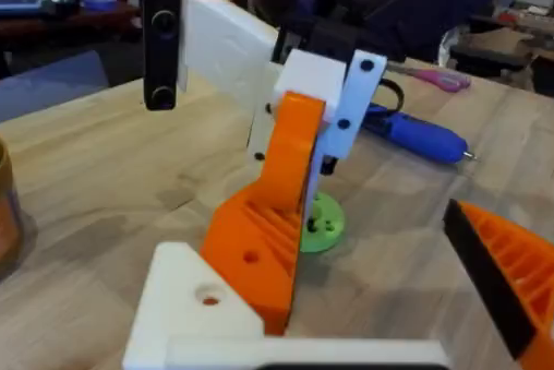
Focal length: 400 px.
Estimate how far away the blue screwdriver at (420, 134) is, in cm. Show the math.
Actual size: about 4.5 cm
Opposite edges: (415, 152), (425, 121)
Size in pixels = sqrt((425 - 415)^2 + (152 - 121)^2) = 33 px
Distance = focal length * actual size / size in pixels = 400 * 4.5 / 33 = 54.5 cm
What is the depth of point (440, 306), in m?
0.364
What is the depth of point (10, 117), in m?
1.378
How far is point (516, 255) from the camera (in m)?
0.131
